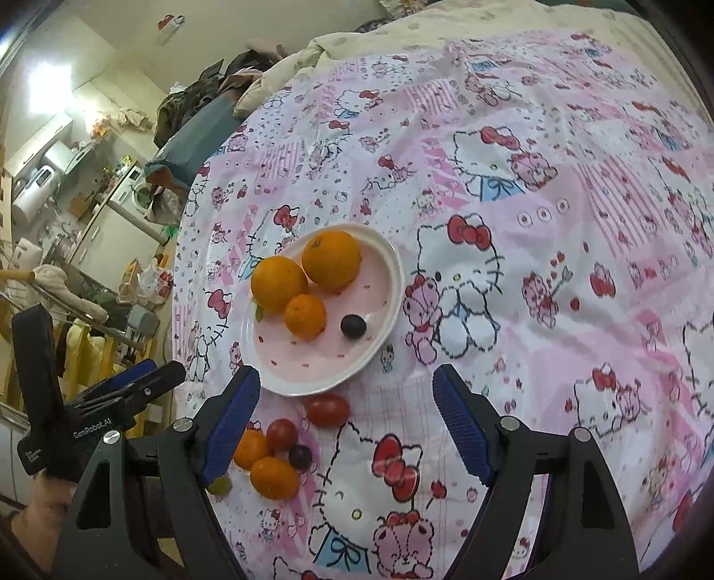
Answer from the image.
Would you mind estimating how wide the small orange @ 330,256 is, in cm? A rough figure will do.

6cm

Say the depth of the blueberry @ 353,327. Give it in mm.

251mm

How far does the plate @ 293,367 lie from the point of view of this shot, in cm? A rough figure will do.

27cm

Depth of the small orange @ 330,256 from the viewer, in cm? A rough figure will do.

27cm

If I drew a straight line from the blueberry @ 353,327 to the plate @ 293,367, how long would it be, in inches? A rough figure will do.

3in

